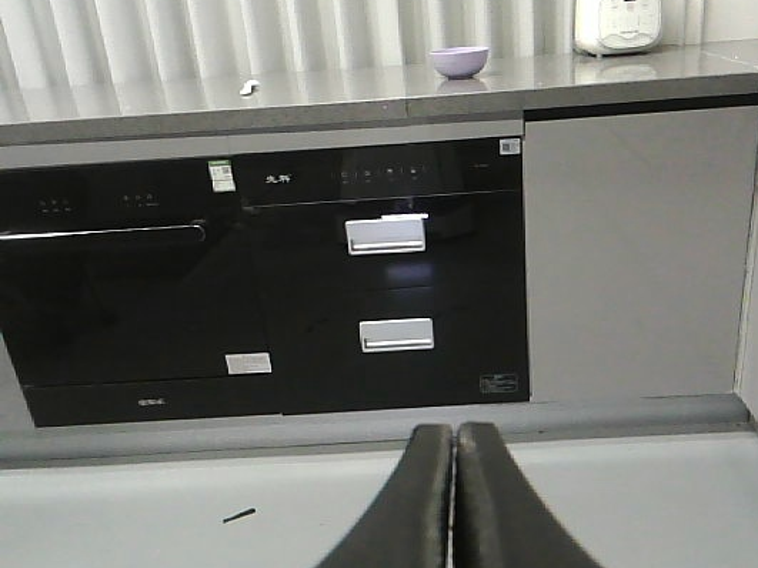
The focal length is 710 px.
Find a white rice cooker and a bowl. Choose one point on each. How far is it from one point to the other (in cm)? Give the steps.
White rice cooker: pixel (617, 10), depth ≈ 168.0 cm
Bowl: pixel (454, 63), depth ≈ 152.0 cm
Difference across the image ≈ 42.0 cm
Depth difference = 168.0 − 152.0 = 16.0 cm
Total distance = √(difference across the image² + depth difference²) = √(42.0² + 16.0²) = 44.9 cm
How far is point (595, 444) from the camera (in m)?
1.66
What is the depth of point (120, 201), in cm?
146.0
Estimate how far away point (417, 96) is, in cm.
136.6
